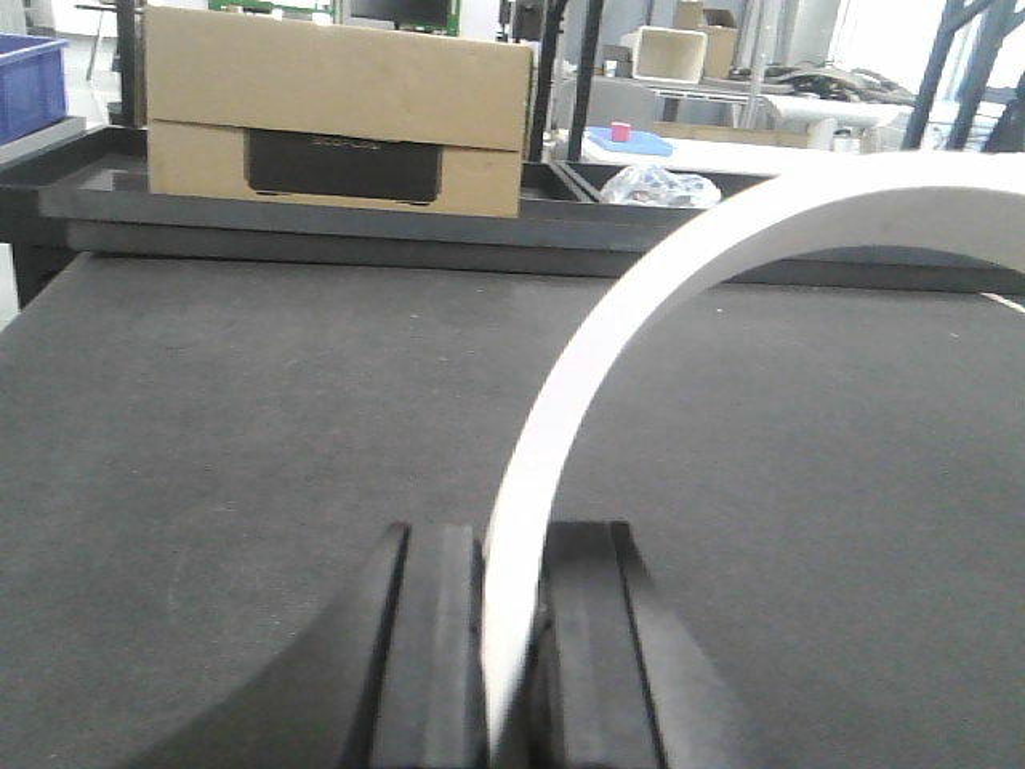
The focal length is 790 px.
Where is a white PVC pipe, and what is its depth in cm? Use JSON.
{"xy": [958, 204], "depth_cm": 13.2}
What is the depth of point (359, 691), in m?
0.076
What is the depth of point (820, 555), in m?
0.567
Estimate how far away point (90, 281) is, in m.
0.905
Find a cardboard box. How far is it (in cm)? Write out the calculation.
Position in the image: (268, 111)
Edges: (148, 98), (523, 132)
Size in pixels = √((523 − 148)² + (132 − 98)²) = 377 px
Physical size ≈ 44.8 cm
Depth = focal length × physical size ÷ size in pixels = 790 × 44.8 ÷ 377 = 93.9 cm
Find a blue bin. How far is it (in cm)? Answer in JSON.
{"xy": [34, 103], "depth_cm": 157.0}
